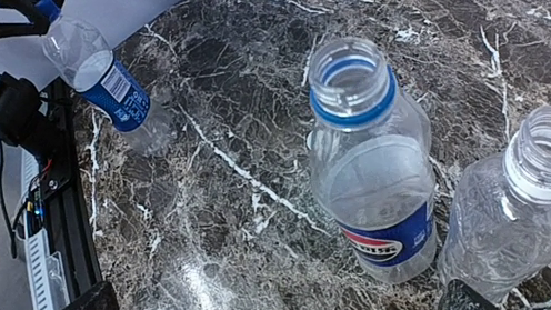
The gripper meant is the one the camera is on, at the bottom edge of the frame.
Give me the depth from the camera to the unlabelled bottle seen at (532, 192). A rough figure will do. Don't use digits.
one hundred thirteen millimetres
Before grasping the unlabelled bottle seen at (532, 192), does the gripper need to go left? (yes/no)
no
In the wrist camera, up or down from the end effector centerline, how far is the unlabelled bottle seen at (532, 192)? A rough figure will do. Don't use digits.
thirteen millimetres up
